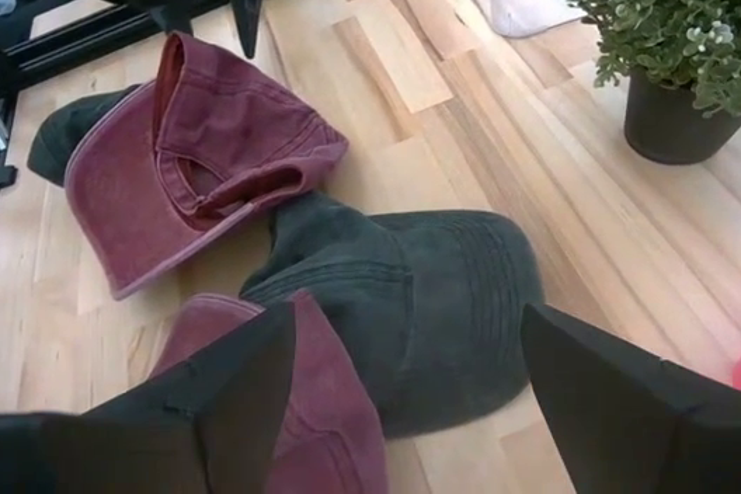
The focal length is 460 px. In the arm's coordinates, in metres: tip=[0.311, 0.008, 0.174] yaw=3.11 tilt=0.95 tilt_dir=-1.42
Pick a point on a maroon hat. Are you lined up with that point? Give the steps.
Maroon hat: pixel (331, 446)
Where the gripper would land, going straight down: (465, 447)
Offset right in the image ≈ -0.066 m
Offset up in the image ≈ -0.005 m
Image right, in the arm's axes = (cos(yaw), sin(yaw)) = (cos(3.11), sin(3.11)) = (-1.000, 0.032)
Image up, in the arm's axes = (-sin(yaw), cos(yaw)) = (-0.032, -1.000)
Move = offset right * image right + offset up * image up = -0.066 * (-1.000, 0.032) + (-0.005) * (-0.032, -1.000) = (0.066, 0.003) m
Target = tip + move = (0.311, 0.008) + (0.066, 0.003) = (0.377, 0.011) m
Distance to move = sqrt(0.066^2 + 0.003^2) = 0.066 m
Lined up (within 0.02 m)? 0.066 >= 0.02, so no
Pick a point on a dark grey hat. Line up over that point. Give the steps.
Dark grey hat: pixel (66, 127)
Where the gripper would land, going straight down: (465, 447)
Offset right in the image ≈ -0.314 m
Offset up in the image ≈ 0.257 m
Image right, in the arm's axes = (cos(yaw), sin(yaw)) = (cos(3.11), sin(3.11)) = (-1.000, 0.032)
Image up, in the arm's axes = (-sin(yaw), cos(yaw)) = (-0.032, -1.000)
Move = offset right * image right + offset up * image up = -0.314 * (-1.000, 0.032) + 0.257 * (-0.032, -1.000) = (0.306, -0.267) m
Target = tip + move = (0.311, 0.008) + (0.306, -0.267) = (0.617, -0.259) m
Distance to move = sqrt(0.306^2 + (-0.267)^2) = 0.406 m
Already lined up (within 0.02 m)? 0.406 >= 0.02, so no
